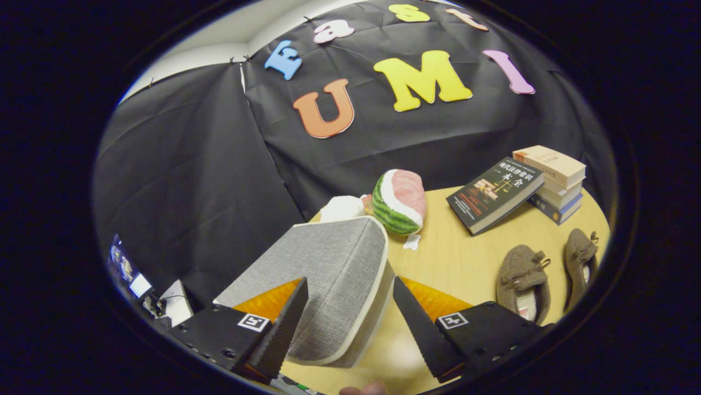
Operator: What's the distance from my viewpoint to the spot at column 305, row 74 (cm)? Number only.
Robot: 67.6
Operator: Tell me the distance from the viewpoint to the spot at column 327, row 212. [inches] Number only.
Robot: 21.5
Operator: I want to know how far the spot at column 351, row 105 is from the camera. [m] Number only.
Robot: 0.694
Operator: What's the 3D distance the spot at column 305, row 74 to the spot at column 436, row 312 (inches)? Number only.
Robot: 42.8
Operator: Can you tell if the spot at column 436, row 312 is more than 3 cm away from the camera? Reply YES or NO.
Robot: YES
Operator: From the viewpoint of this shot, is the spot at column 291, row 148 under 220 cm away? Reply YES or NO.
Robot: YES
